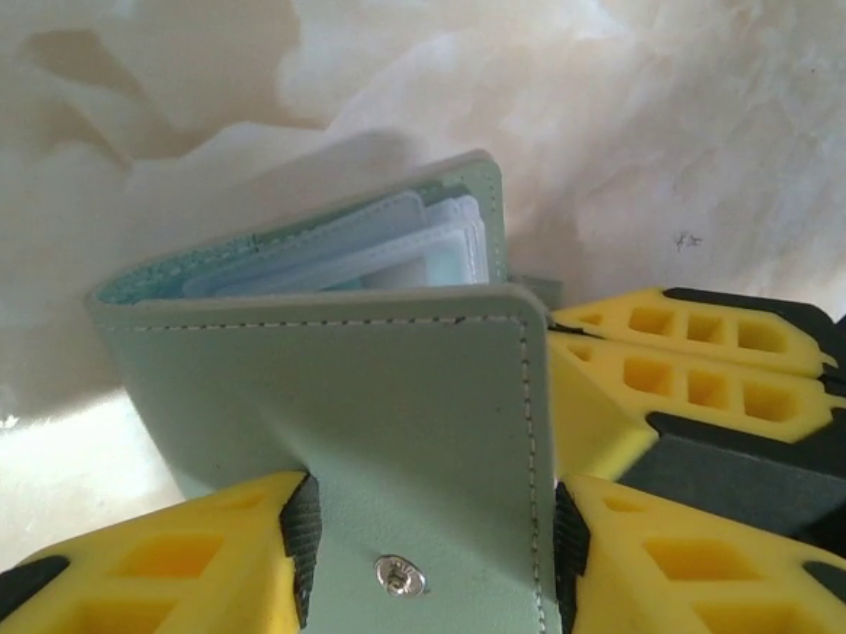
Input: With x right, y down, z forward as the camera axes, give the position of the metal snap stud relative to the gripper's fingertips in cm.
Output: (-0.6, 1.7, 0.7)
